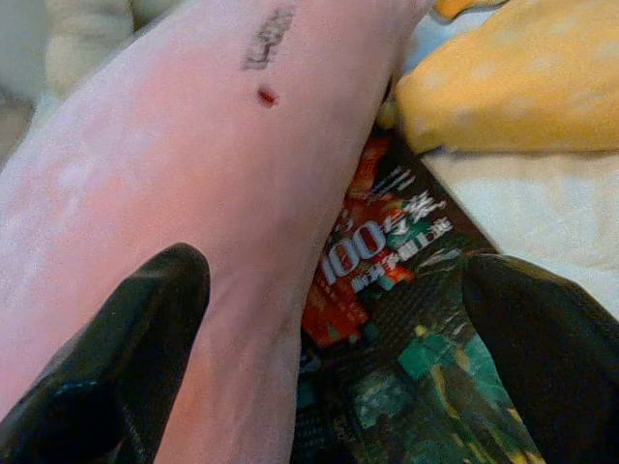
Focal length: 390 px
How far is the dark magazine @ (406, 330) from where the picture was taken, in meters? 0.20 m
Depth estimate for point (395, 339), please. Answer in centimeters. 20 cm
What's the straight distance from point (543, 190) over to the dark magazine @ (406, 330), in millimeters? 104 mm
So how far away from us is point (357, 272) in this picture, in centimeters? 23 cm
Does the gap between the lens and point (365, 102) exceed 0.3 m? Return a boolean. false
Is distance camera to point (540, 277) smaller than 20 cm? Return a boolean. true
